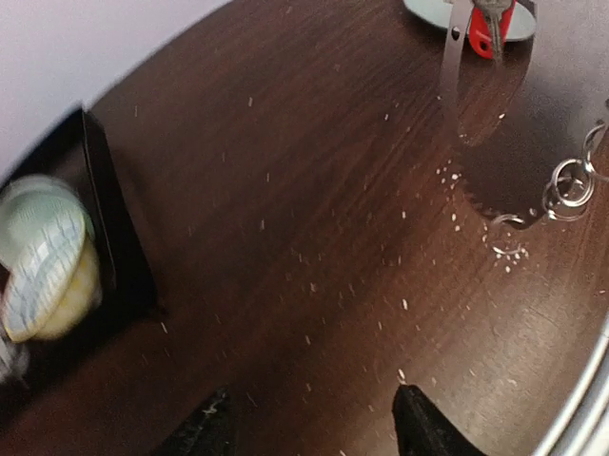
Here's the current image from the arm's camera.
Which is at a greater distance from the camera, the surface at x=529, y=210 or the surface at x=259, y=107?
The surface at x=259, y=107
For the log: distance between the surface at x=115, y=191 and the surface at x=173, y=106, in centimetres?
15.3 centimeters
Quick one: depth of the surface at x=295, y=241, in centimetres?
25.5 centimeters
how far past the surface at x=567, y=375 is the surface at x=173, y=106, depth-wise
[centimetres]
17.2 centimeters
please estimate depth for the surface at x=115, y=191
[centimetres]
25.6 centimeters
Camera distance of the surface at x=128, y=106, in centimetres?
37.1 centimeters
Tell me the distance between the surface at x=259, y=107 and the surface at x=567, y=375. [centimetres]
38.6 centimeters
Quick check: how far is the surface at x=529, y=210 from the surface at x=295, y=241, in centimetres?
20.7 centimeters
